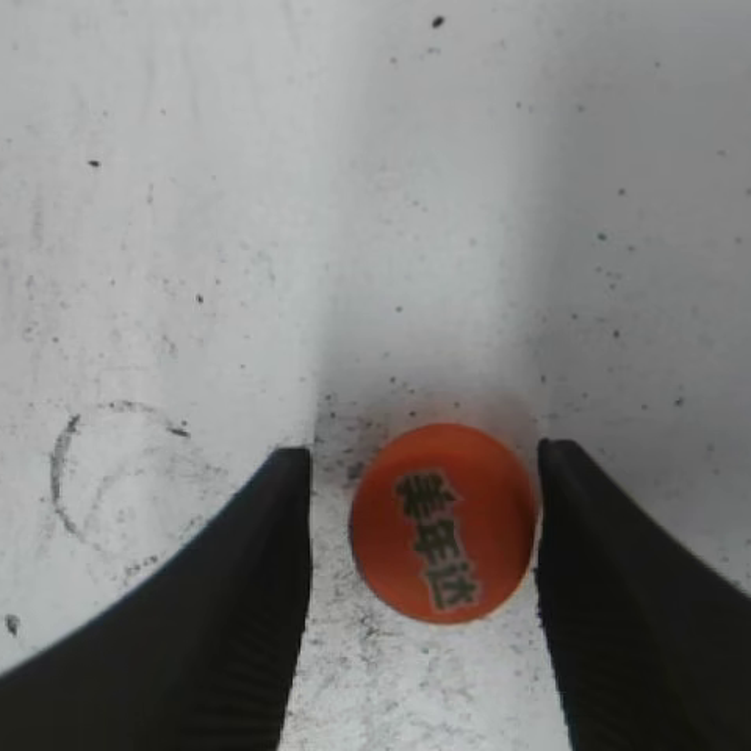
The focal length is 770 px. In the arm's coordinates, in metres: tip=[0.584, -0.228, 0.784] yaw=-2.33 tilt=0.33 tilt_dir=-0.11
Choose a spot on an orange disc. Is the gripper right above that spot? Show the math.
Orange disc: pixel (445, 507)
Going straight down, the gripper lands at: (424, 508)
Offset right in the picture ≈ 0.004 m
Offset up in the picture ≈ 0.002 m
Picture right, in the arm's axes = (cos(yaw), sin(yaw)) = (cos(-2.33), sin(-2.33)) = (-0.688, -0.725)
Picture up, in the arm's axes = (-sin(yaw), cos(yaw)) = (0.725, -0.688)
Move = offset right × picture right + offset up × picture up = 0.004 × (-0.688, -0.725) + 0.002 × (0.725, -0.688) = (-0.001, -0.004) m
Goal = tip + move = (0.584, -0.228) + (-0.001, -0.004) = (0.583, -0.232) m
Length of the move = √((-0.001)² + (-0.004)²) = 0.004 m
Lined up (within 0.02 m)? 0.004 < 0.02, so yes
